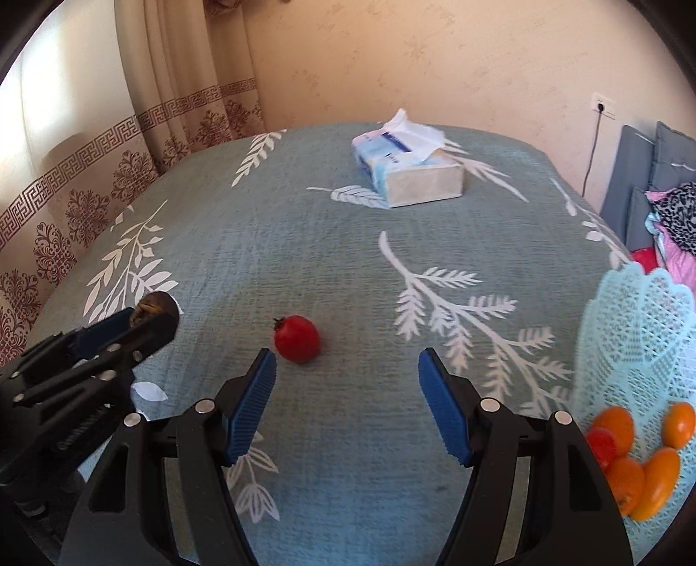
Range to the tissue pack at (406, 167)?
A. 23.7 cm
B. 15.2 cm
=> A.
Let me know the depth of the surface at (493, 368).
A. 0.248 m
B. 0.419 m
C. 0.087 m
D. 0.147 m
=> D.
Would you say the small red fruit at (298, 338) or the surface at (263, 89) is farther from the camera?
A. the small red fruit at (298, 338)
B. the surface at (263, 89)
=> B.
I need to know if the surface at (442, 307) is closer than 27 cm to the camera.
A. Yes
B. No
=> A.
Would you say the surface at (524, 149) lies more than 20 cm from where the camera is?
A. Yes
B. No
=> A.
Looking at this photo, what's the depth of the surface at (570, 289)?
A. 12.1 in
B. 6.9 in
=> B.
